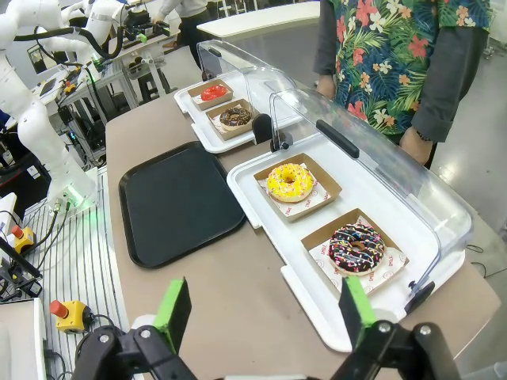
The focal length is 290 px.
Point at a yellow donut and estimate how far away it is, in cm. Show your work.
Position in the image: (289, 181)
Endpoints: (267, 182), (313, 182)
Span in the image = 313 − 267 = 46 px
Actual span ≈ 9.3 cm
Depth = focal length × actual span / span in the image = 290 × 9.3 / 46 = 58.6 cm
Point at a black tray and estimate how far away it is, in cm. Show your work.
Position in the image: (180, 206)
Endpoints: (124, 226), (225, 181)
Span in the image = √((225 − 124)² + (226 − 181)²) = 111 px
Actual span ≈ 25.6 cm
Depth = focal length × actual span / span in the image = 290 × 25.6 / 111 = 66.9 cm
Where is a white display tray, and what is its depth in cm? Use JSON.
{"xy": [363, 191], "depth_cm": 55.7}
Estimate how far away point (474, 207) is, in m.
1.347
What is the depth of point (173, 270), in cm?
51.4
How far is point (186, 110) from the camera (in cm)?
88.0
